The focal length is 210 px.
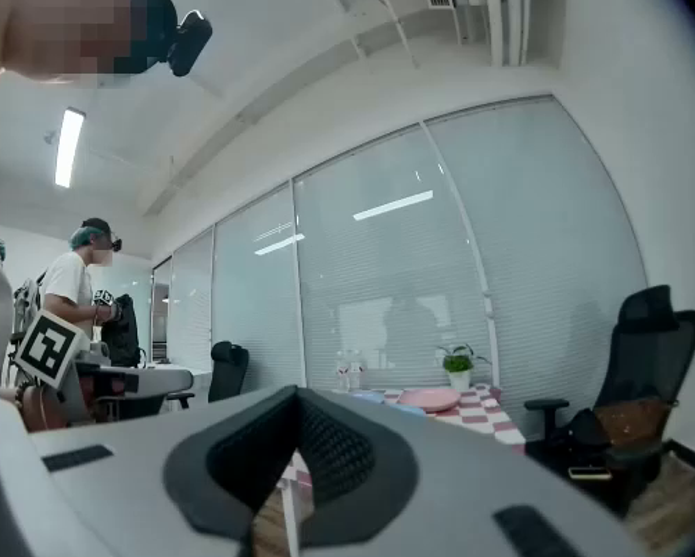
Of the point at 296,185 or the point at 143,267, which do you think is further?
the point at 143,267

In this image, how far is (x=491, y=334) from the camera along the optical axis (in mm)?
959

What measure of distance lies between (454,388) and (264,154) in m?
2.38

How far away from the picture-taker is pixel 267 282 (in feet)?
5.06

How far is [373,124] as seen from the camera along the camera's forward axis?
4.689 feet

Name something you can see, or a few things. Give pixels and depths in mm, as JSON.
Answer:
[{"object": "pink plate", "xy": [430, 400], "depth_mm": 821}]

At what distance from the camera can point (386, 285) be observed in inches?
47.94

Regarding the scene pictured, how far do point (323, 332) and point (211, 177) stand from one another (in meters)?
2.44

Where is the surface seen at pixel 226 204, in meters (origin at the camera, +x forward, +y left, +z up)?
(1.931, 1.257, 0.812)

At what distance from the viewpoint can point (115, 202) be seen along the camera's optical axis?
2.04m

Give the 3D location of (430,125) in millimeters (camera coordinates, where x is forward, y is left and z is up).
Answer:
(1262, -606, 1030)

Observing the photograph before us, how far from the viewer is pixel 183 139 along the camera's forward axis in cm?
176.4

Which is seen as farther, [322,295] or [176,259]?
[176,259]

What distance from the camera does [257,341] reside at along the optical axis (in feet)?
4.89

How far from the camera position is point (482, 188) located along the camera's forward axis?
1094 millimetres

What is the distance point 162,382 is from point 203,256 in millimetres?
2330

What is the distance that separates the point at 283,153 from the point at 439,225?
4.900ft

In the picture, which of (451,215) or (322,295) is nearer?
(451,215)
